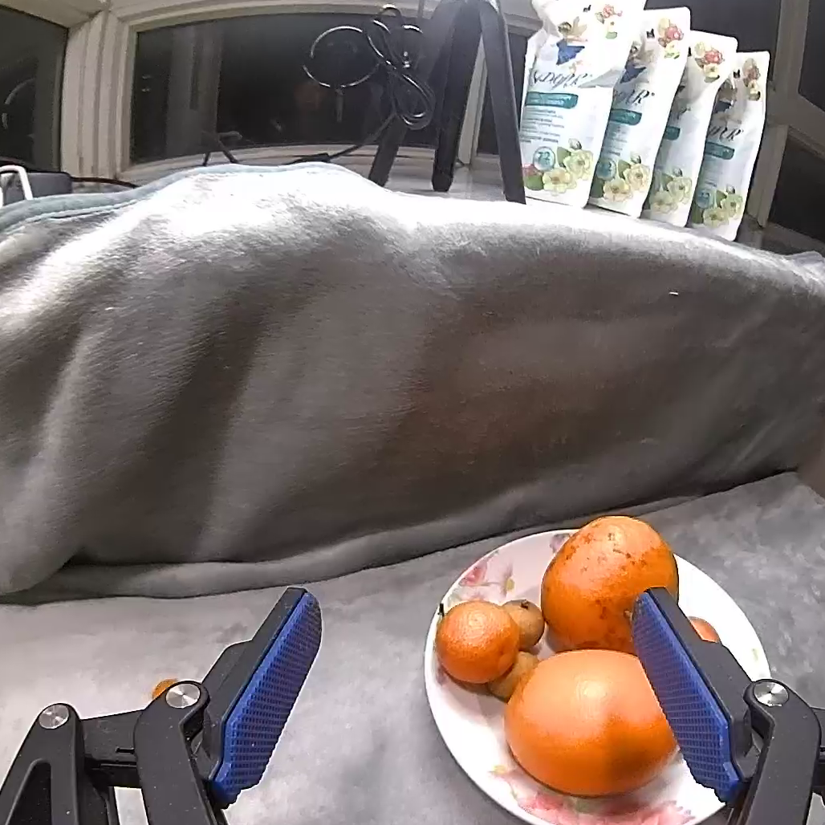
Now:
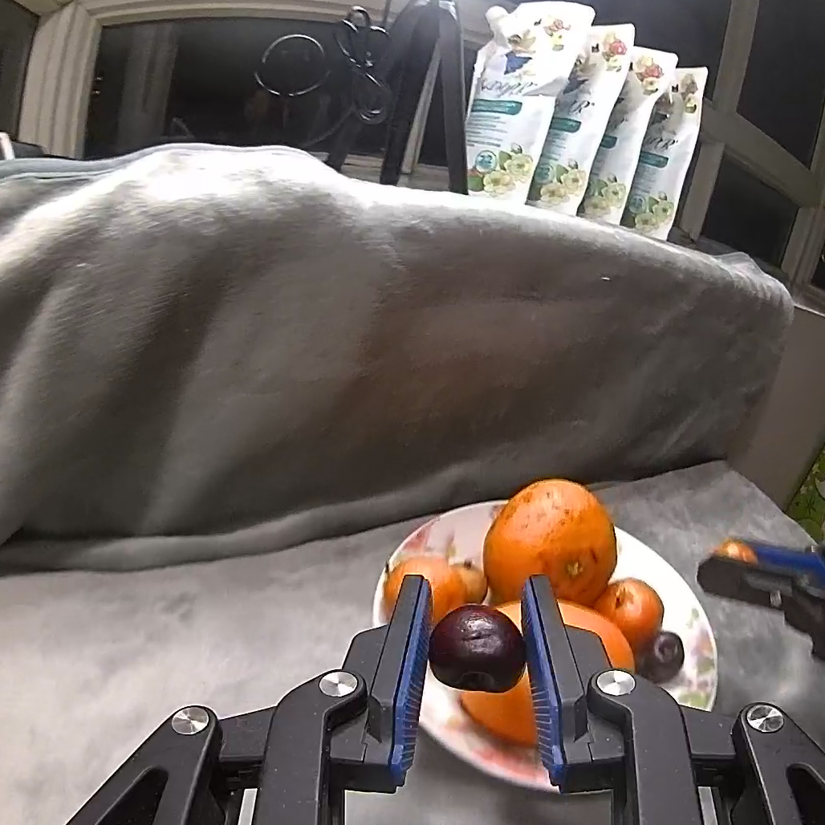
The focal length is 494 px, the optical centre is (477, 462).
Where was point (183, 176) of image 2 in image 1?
[211, 205]
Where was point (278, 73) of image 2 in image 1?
[328, 65]
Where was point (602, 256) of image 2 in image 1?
[670, 269]
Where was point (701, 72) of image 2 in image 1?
[763, 57]
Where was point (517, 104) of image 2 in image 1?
[572, 97]
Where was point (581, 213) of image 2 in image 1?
[646, 210]
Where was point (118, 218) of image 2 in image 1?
[143, 257]
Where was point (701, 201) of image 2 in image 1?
[767, 185]
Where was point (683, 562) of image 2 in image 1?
[749, 590]
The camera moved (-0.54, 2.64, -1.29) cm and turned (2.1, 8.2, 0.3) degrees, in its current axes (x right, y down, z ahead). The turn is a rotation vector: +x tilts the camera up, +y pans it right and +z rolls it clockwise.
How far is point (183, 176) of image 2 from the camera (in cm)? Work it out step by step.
In image 1: (211, 205)
Lens distortion: too large to triangulate
Depth by eye ≈ 16.8 cm
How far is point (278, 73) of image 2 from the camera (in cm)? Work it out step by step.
In image 1: (328, 65)
Lens distortion: too large to triangulate
Depth by eye ≈ 96.3 cm
